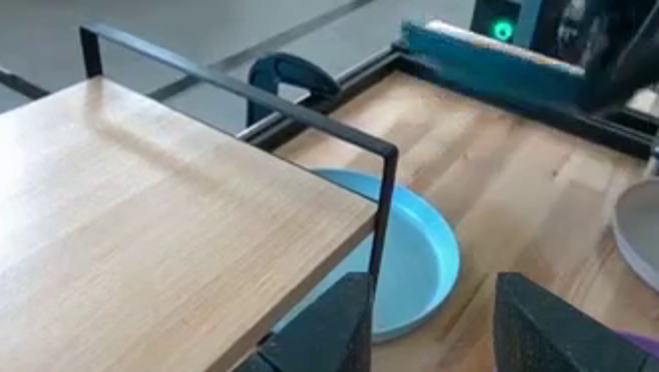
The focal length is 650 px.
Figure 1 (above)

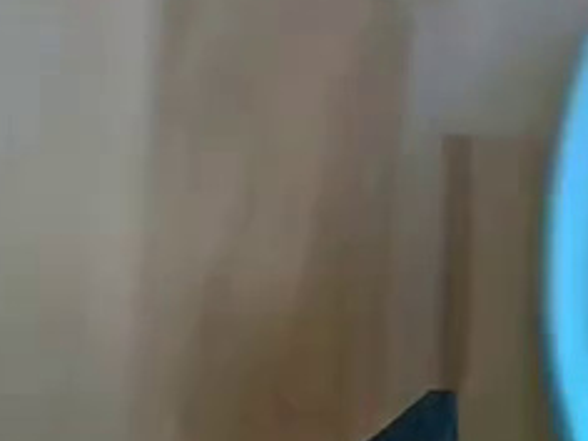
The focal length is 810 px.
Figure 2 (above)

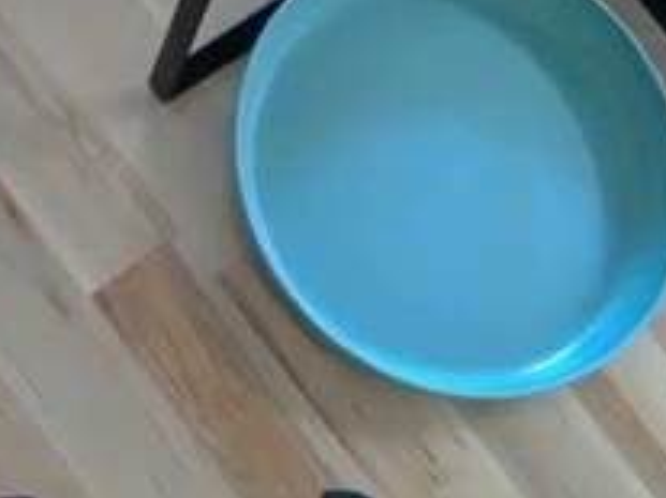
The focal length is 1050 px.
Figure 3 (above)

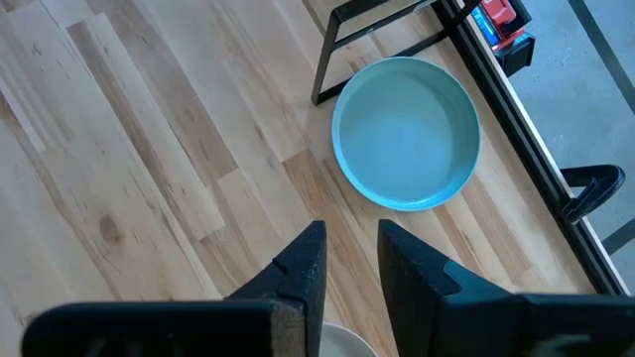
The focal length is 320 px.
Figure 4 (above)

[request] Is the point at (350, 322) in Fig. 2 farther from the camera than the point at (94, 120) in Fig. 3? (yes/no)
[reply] no
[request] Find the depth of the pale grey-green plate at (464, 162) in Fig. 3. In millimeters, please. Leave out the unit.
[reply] 451
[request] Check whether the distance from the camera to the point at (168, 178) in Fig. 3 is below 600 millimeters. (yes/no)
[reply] yes
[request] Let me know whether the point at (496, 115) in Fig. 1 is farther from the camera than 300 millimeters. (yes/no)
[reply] yes
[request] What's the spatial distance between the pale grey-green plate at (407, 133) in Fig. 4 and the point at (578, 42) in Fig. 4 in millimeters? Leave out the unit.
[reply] 1640
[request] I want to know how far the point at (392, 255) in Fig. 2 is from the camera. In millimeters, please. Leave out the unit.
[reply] 126
